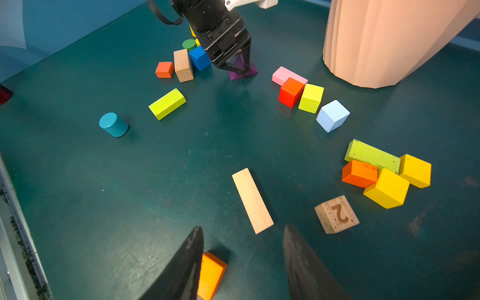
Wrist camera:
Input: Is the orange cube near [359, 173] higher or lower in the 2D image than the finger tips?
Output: Higher.
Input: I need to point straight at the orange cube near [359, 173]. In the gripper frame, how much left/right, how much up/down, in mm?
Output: 149 mm right and 41 mm down.
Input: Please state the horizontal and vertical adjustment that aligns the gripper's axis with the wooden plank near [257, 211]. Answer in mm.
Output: 21 mm right and 82 mm down.
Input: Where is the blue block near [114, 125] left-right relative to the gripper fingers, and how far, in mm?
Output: 213 mm left.
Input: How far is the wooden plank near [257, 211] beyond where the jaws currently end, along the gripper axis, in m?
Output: Around 0.091 m.
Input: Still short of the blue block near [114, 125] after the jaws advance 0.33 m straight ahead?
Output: No.
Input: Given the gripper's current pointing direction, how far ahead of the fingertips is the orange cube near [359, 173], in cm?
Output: Around 11.2 cm.
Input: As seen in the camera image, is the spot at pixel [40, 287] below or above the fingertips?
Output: Below.
